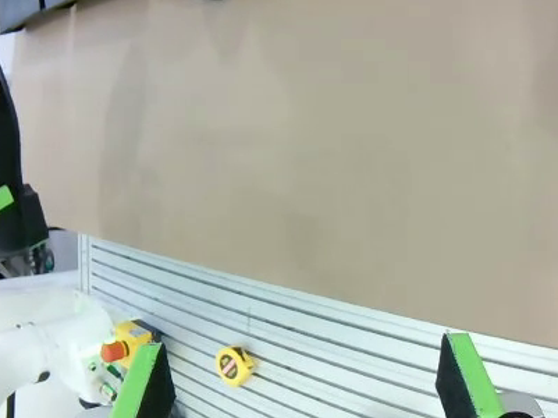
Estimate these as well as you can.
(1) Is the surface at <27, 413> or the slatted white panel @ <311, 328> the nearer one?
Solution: slatted white panel @ <311, 328>
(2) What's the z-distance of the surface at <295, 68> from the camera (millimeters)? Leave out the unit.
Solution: 487
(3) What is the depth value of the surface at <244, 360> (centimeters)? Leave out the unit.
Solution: 73.4
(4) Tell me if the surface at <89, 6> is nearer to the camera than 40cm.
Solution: no
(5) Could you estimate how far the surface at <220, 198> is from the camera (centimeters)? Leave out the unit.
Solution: 56.7
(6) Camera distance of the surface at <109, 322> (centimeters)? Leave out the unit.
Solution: 97.0
